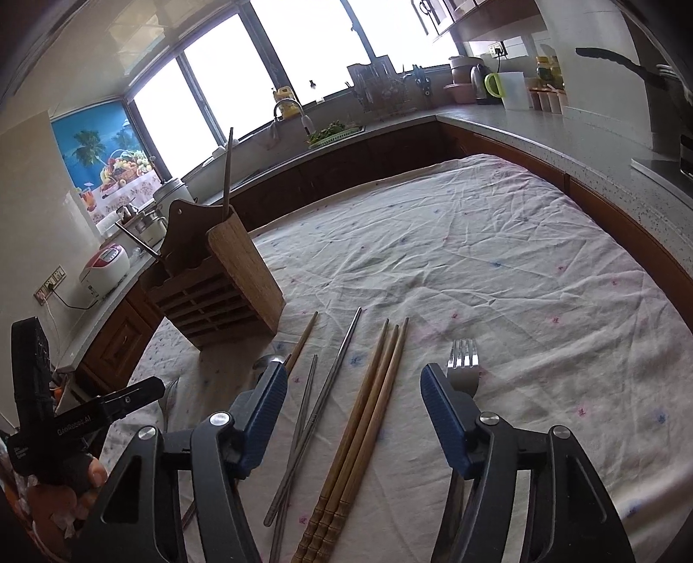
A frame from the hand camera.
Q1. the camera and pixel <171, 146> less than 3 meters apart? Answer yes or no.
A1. Yes

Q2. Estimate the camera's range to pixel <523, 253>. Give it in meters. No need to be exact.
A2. 0.24 meters

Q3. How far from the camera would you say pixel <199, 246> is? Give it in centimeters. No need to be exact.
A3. 28 centimeters

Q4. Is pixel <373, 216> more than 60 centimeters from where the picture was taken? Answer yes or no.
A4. No

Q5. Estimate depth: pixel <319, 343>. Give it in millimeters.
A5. 260 millimeters

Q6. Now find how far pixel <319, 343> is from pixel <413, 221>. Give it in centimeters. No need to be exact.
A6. 23 centimeters

